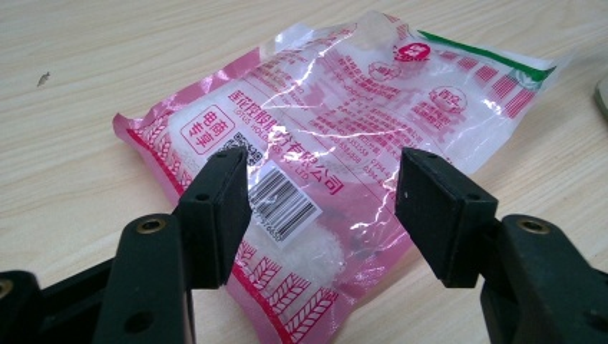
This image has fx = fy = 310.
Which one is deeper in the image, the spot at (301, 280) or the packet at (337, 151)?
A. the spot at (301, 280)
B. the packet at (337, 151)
B.

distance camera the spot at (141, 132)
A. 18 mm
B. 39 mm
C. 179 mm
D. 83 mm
C.

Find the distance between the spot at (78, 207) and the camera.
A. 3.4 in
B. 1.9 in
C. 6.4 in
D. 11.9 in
C.

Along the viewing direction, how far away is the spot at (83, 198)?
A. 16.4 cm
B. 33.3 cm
A.

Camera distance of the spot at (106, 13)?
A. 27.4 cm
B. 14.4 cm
A.

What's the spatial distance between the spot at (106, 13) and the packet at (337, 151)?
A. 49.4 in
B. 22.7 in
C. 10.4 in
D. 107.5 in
C.

